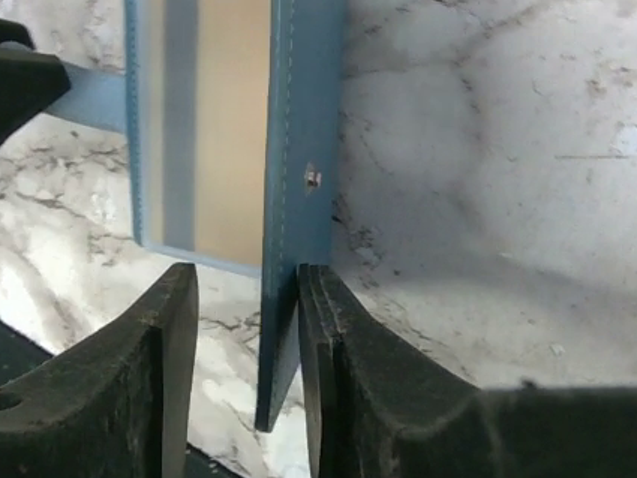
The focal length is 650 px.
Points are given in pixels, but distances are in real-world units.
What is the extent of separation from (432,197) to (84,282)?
0.169 m

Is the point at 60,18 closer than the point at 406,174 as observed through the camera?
No

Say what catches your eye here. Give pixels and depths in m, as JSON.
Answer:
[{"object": "upright cover", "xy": [306, 119], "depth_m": 0.157}]

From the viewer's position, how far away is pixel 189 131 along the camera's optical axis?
199mm

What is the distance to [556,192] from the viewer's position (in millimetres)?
168

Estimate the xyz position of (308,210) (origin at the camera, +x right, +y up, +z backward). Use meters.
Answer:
(-0.003, 0.008, -0.169)

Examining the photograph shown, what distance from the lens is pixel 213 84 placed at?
0.189 m

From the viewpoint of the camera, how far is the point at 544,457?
3.5 centimetres

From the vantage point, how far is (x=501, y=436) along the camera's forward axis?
0.039m

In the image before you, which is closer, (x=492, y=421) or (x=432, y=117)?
(x=492, y=421)

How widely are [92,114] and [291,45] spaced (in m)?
0.115

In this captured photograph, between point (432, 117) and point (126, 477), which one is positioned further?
point (432, 117)

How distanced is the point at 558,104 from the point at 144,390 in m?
0.121

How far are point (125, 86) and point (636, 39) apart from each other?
0.489 feet

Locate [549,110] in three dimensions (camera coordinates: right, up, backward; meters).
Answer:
(0.057, 0.032, -0.163)

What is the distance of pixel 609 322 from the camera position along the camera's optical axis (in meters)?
0.171

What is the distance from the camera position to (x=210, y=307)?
24.5 cm

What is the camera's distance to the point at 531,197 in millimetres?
172
